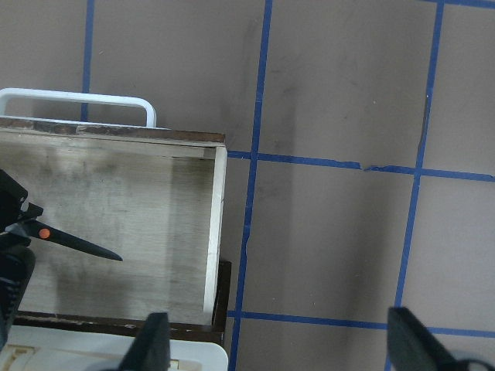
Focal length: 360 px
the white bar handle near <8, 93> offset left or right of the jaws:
0.26 meters to the left.
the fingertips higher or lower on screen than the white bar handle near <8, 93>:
Lower.
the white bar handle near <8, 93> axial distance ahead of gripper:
0.22 meters.
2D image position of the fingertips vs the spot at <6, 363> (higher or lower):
Higher.
